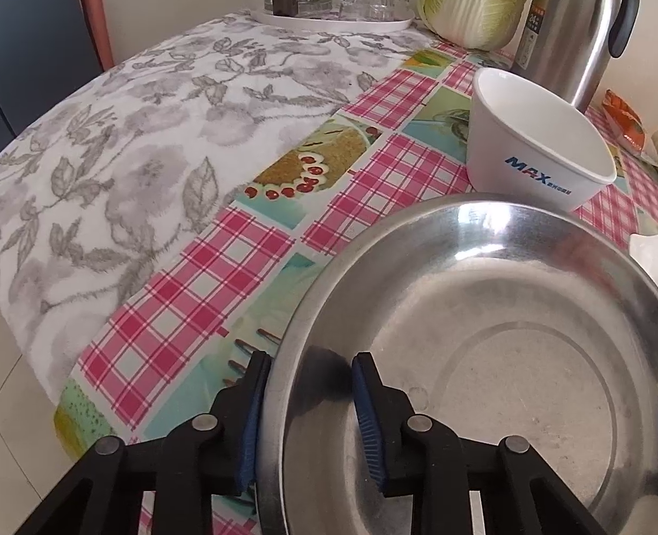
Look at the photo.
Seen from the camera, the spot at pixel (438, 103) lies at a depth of 26.5 cm.
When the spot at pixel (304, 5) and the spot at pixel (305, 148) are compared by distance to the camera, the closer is the spot at pixel (305, 148).
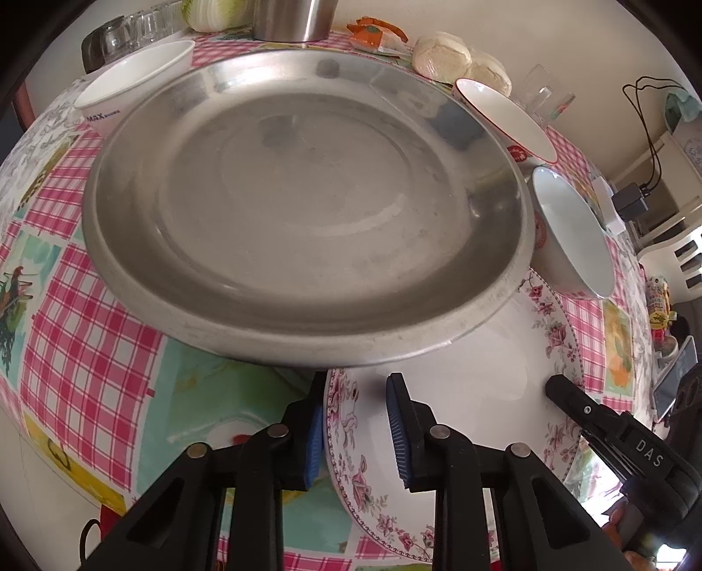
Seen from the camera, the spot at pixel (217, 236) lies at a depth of 10.8 cm.
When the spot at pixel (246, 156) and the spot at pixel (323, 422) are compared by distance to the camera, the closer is the spot at pixel (323, 422).
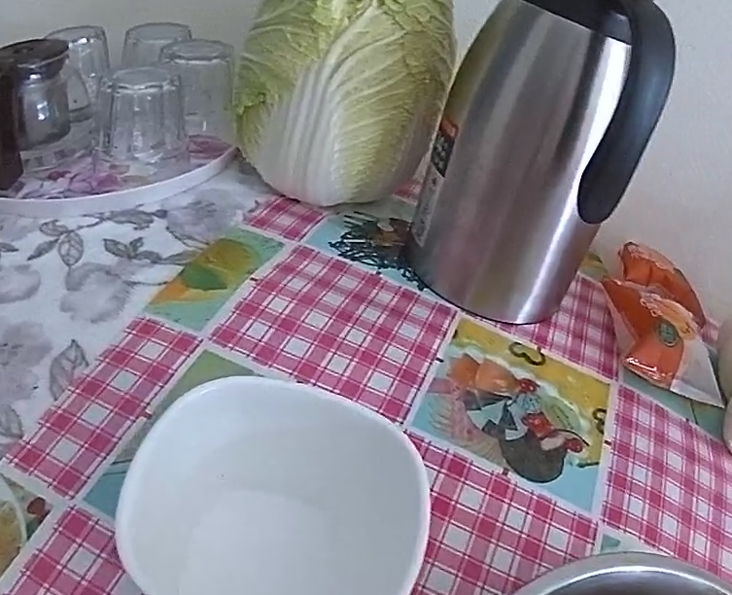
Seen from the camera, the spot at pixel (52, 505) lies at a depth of 23.9 cm.
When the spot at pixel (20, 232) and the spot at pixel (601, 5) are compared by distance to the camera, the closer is the spot at pixel (601, 5).
